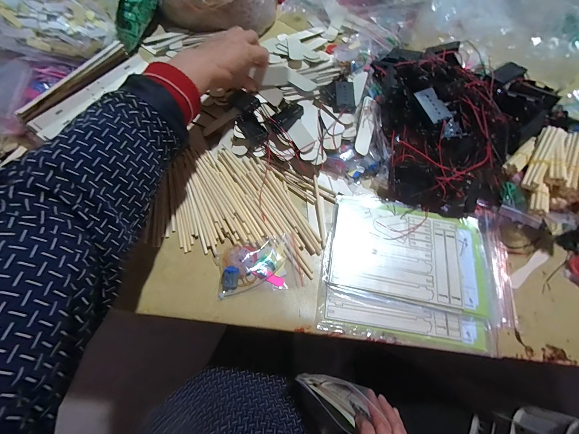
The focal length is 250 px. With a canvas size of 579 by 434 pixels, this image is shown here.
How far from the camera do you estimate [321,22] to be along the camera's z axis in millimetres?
602

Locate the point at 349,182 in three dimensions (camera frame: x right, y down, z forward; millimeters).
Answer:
(100, -57, 411)

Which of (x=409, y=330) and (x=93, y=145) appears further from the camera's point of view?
(x=409, y=330)

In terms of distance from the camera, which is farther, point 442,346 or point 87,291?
point 442,346

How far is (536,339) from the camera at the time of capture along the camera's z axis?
12.76 inches

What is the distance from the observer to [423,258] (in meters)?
0.355

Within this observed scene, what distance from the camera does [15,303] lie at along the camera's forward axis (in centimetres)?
16.0

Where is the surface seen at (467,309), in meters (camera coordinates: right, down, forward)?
(0.237, 0.123, 0.329)

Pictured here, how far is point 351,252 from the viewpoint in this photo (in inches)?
14.29

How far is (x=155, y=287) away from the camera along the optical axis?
34.4 centimetres

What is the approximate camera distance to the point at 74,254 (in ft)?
0.644

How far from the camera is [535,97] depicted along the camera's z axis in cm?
38.1

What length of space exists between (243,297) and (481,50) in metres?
0.648

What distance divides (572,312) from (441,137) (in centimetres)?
29.3

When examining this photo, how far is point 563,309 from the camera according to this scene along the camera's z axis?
33.4 cm

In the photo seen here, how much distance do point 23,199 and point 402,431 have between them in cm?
48.3

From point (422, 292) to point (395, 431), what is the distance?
18.5cm

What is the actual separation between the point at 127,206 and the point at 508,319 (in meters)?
0.482

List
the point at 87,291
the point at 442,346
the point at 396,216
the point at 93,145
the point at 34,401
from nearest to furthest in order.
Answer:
the point at 34,401
the point at 87,291
the point at 93,145
the point at 442,346
the point at 396,216

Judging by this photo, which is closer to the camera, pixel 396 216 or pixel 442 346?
pixel 442 346

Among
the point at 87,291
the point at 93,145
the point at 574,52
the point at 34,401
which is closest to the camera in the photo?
the point at 34,401

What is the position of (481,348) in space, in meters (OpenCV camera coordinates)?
(0.246, 0.169, 0.316)

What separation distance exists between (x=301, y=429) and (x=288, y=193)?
388 millimetres
